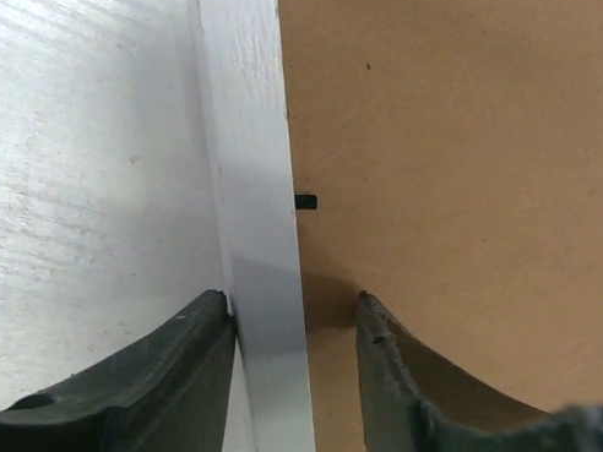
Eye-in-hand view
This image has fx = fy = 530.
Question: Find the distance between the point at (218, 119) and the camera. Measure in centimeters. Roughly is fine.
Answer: 13 cm

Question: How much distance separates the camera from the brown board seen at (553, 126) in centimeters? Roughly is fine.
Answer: 15 cm

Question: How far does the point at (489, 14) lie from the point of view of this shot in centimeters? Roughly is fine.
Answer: 14 cm

